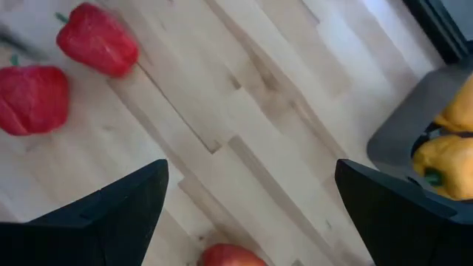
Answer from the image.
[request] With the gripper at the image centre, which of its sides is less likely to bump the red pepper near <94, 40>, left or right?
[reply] right
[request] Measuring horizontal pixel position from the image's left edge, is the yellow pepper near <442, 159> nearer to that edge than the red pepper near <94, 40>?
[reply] no
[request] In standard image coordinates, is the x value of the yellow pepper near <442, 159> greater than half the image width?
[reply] yes
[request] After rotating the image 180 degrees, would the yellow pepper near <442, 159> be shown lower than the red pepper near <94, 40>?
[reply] no
